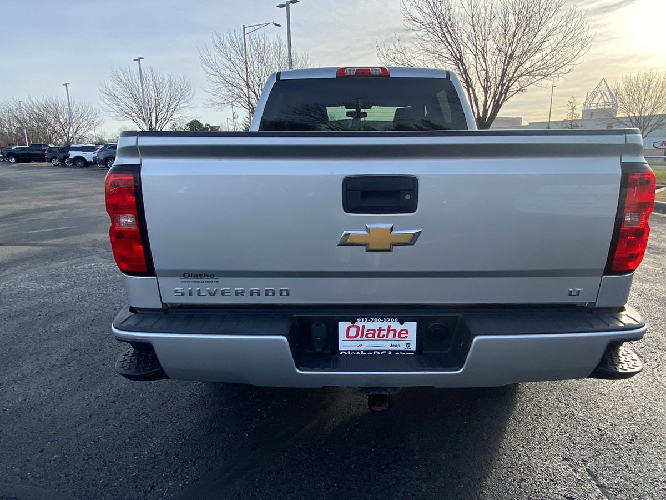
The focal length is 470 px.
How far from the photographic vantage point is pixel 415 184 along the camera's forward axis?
1.98 meters

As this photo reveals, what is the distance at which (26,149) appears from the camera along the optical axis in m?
51.2

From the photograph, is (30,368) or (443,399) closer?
(443,399)

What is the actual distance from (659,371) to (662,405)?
51 centimetres

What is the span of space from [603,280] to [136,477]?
2.42 metres

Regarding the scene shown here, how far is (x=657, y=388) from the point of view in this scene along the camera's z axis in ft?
9.94

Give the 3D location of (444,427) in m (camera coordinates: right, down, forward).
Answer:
(0.65, 1.02, 2.67)

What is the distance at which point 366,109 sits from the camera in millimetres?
3851

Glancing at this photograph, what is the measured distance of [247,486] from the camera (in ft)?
7.39

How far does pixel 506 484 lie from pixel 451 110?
9.17ft

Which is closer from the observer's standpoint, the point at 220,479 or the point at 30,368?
the point at 220,479

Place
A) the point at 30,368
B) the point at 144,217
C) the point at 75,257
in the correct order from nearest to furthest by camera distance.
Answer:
the point at 144,217 → the point at 30,368 → the point at 75,257

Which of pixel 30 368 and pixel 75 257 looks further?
pixel 75 257

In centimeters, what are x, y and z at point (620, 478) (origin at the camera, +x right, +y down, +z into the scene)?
(140, 111, 221)

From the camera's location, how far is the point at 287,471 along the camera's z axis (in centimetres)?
234

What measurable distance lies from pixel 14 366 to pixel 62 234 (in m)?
6.15

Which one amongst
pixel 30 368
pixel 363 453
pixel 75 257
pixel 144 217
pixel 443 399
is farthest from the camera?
pixel 75 257

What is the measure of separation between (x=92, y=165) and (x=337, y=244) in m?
43.8

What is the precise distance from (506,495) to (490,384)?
512mm

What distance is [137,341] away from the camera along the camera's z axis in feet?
6.88

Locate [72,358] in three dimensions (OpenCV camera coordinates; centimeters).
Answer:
(-201, 84, 374)

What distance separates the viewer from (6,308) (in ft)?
16.1

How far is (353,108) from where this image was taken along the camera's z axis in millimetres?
3863
